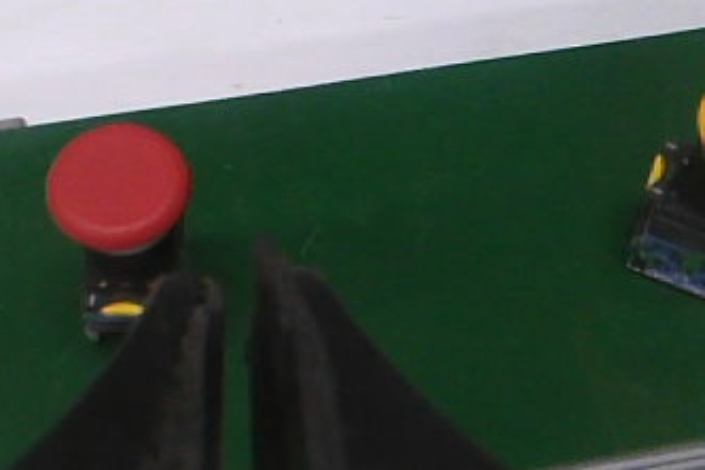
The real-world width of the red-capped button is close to 4 cm.
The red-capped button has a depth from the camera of 29 cm.
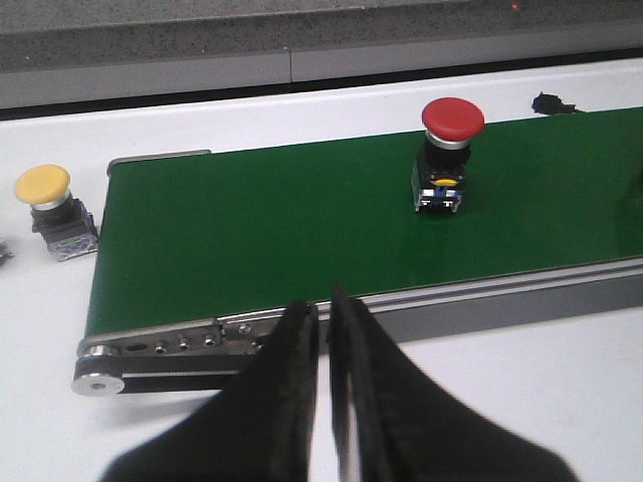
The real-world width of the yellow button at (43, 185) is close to 4 cm.
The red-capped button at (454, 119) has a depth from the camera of 30 cm.
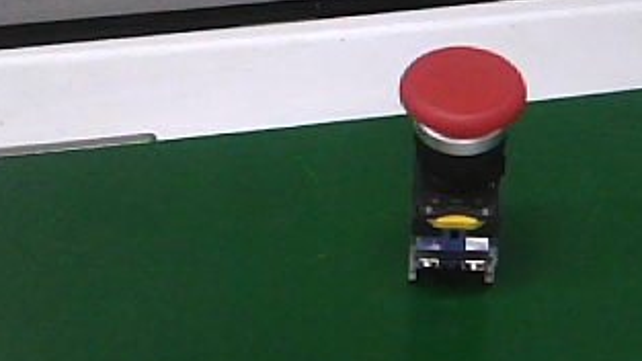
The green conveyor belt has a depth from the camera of 34 cm.
